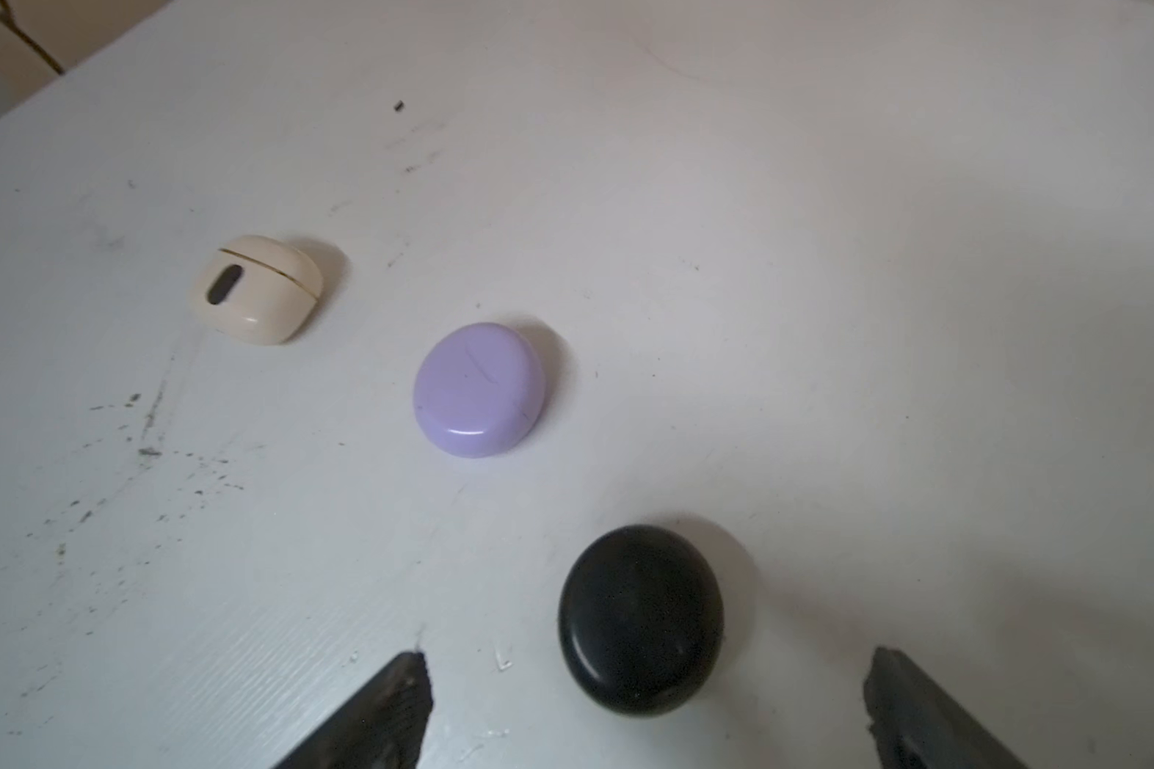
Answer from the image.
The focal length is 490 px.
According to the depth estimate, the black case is 142 millimetres from the camera.
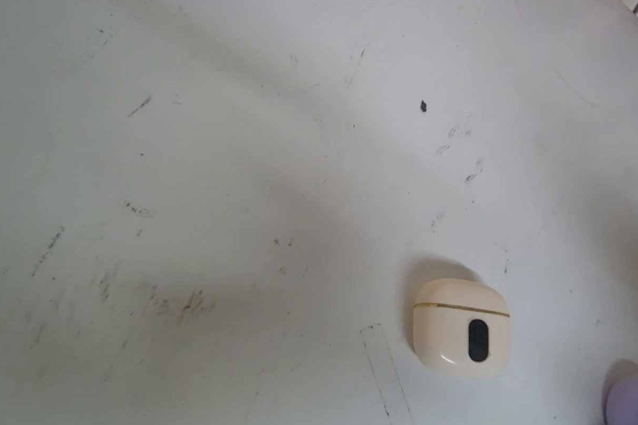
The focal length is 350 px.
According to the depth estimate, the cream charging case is 169 millimetres from the camera.
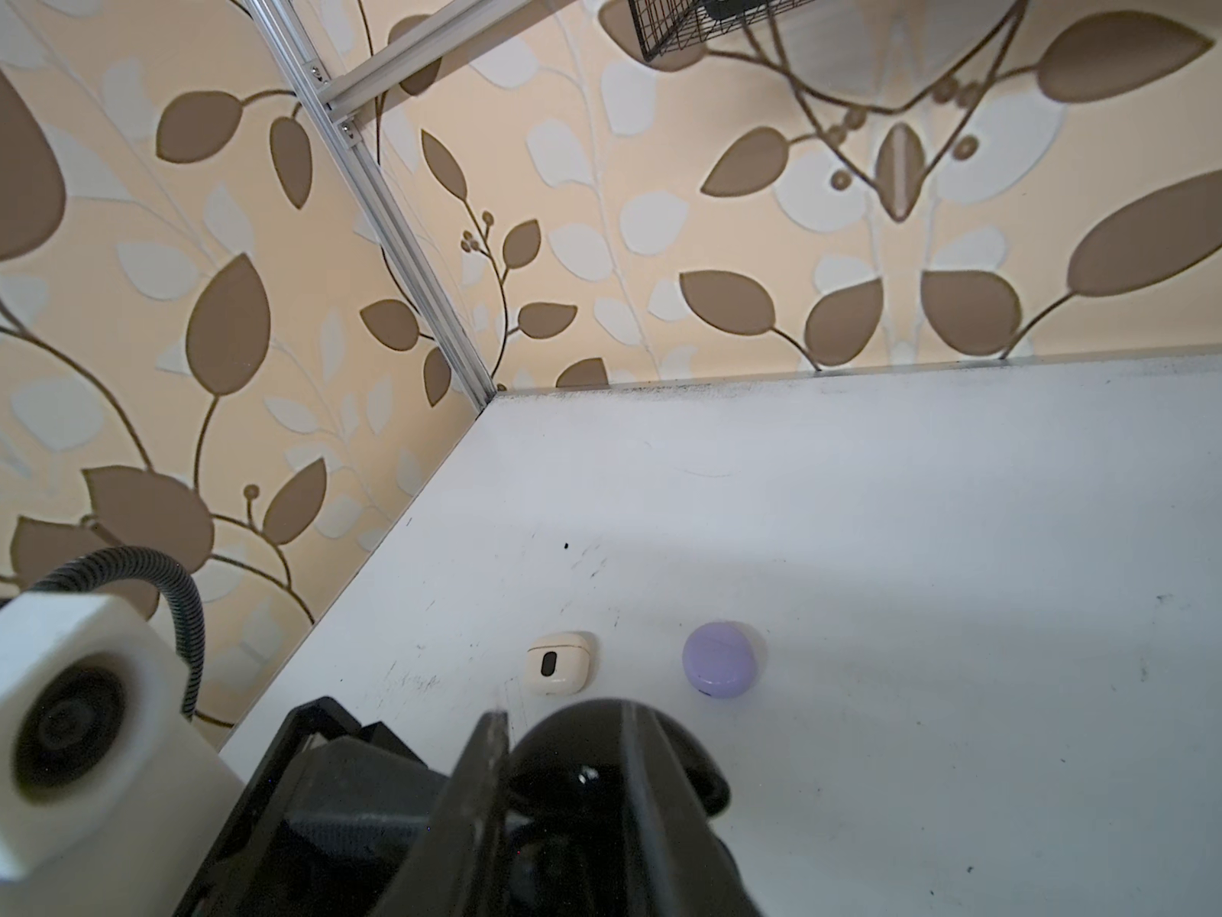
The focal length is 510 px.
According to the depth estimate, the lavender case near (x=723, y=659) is 354 millimetres from the camera.
